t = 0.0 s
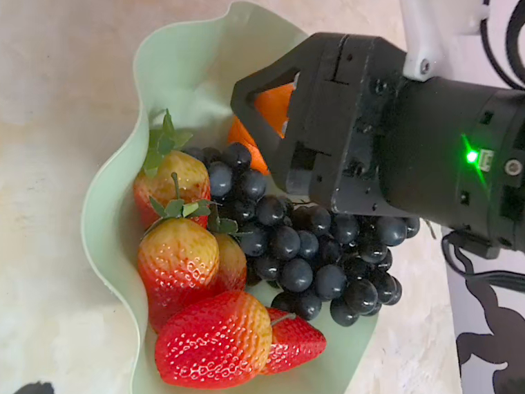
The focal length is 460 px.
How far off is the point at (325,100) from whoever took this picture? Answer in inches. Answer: About 7.1 inches
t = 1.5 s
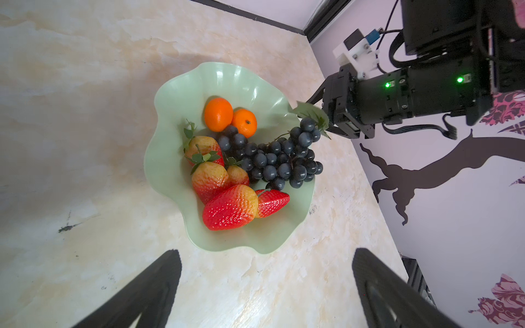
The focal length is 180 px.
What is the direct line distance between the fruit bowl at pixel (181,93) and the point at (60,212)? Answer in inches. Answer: About 5.8 inches
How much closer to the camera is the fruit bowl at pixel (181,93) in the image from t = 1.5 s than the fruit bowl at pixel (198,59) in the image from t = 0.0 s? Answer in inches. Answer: 1.9 inches
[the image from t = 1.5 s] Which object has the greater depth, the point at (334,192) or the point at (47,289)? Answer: The point at (334,192)
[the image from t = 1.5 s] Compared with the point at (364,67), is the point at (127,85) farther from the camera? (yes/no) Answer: No
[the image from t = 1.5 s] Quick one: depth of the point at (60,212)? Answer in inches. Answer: About 6.4 inches
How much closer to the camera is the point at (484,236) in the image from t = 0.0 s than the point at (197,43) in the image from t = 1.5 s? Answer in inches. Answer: 5.3 inches
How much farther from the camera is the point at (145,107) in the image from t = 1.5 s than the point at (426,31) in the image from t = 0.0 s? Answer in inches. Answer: 1.5 inches
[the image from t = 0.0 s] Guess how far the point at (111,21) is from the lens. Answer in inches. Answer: About 10.2 inches
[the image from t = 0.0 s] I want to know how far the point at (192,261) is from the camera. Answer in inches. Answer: About 9.0 inches
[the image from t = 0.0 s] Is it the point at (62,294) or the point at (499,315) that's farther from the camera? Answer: The point at (499,315)
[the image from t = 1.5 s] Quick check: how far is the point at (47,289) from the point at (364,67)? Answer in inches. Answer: About 16.3 inches
